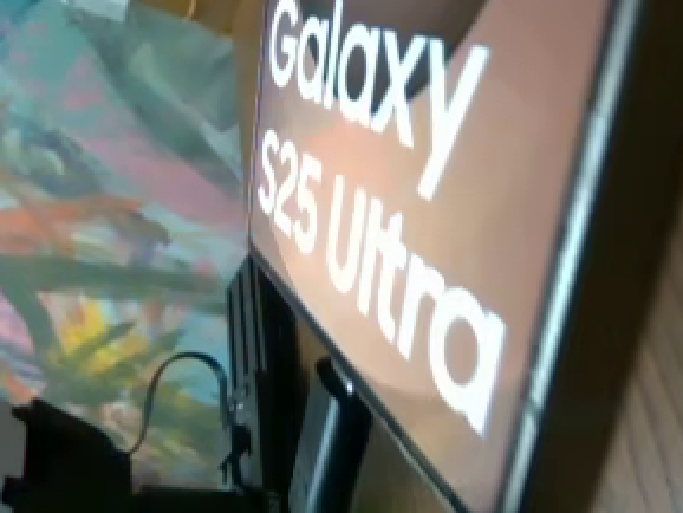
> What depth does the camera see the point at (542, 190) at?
About 55 millimetres.
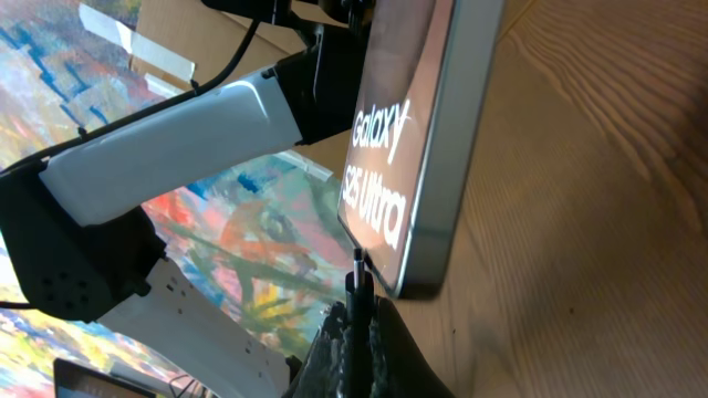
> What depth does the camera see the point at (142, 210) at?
About 323 millimetres.
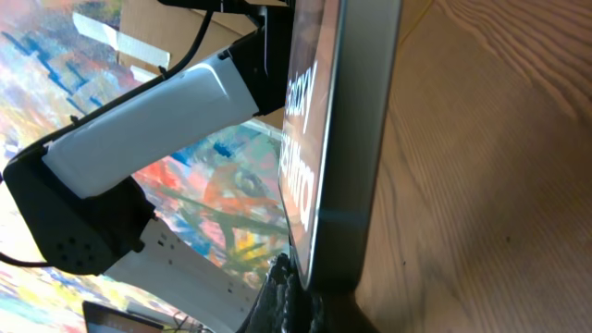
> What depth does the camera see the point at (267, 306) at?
About 63 millimetres.
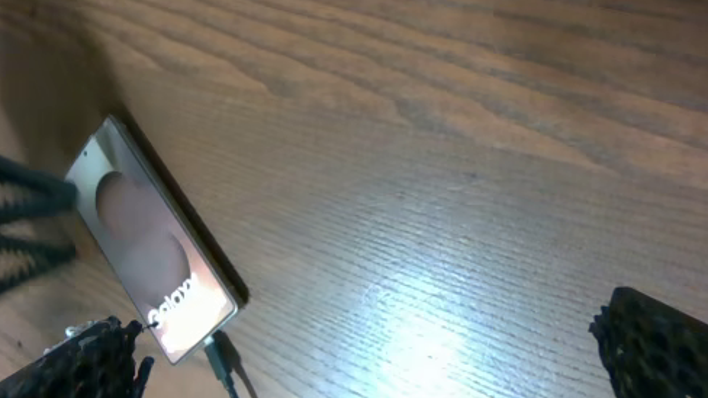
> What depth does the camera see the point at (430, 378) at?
About 255 millimetres.
